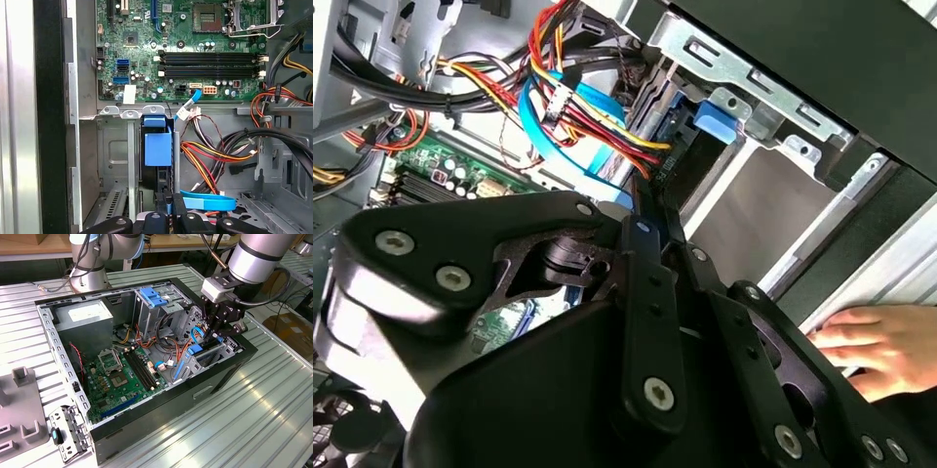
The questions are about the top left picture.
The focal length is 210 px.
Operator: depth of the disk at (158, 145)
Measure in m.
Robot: 0.166 m.
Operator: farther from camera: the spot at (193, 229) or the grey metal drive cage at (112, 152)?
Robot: The grey metal drive cage at (112, 152).
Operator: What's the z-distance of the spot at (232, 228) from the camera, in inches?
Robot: 3.9 in.
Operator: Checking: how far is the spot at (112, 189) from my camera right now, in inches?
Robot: 12.3 in.
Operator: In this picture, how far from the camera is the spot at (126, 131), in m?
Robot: 0.319 m.
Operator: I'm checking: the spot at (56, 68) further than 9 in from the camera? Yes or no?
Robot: No.
